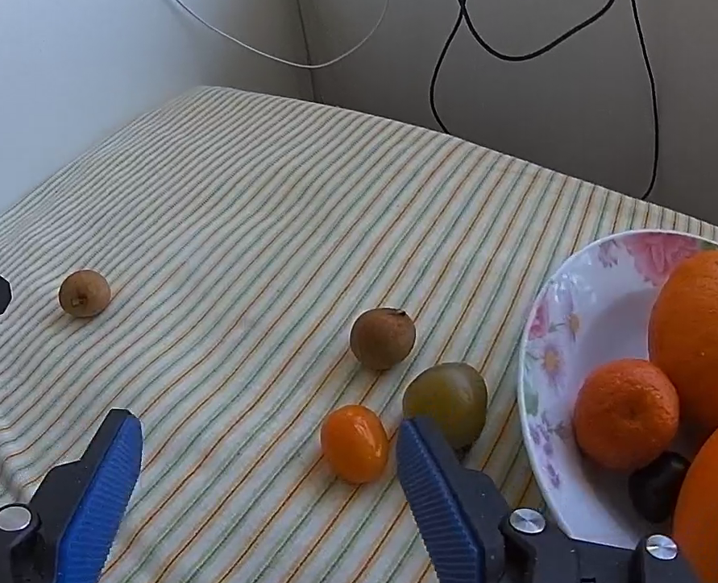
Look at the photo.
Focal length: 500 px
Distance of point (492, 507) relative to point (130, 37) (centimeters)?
I'd say 45.4 cm.

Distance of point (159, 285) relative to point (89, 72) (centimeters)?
I'd say 24.4 cm.

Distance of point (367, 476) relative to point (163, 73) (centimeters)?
I'd say 41.8 cm.

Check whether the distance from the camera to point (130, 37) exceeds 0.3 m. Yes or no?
Yes.

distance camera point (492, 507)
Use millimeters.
About 82 mm.

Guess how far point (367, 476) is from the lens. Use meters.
Its depth is about 0.166 m.

